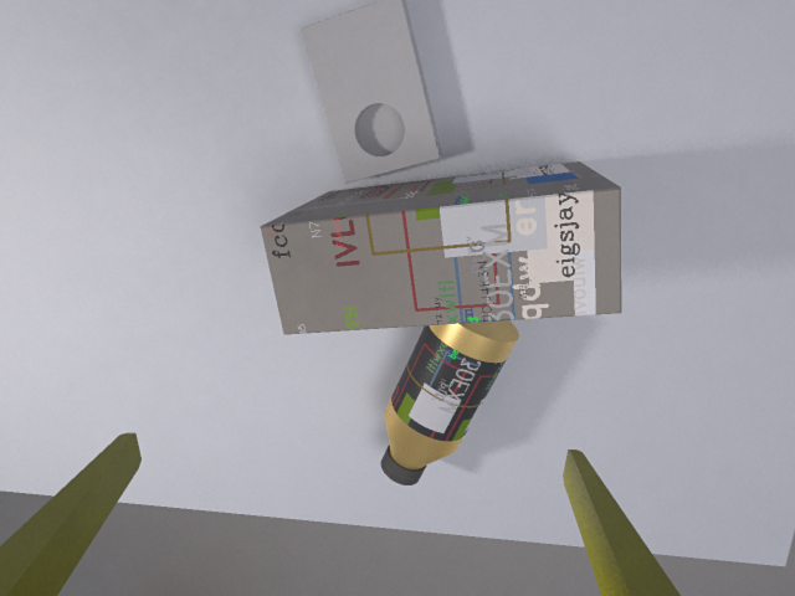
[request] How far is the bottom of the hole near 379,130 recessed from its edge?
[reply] About 1 cm.
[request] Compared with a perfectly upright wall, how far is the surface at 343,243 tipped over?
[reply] About 90°.
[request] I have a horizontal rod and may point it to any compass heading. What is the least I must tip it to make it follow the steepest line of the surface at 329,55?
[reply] About 0°.
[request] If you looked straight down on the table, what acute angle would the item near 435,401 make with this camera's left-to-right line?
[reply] About 68°.
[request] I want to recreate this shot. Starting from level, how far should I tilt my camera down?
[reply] About 68°.
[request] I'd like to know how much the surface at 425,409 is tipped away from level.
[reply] About 15°.
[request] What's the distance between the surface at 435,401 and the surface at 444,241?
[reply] About 13 cm.
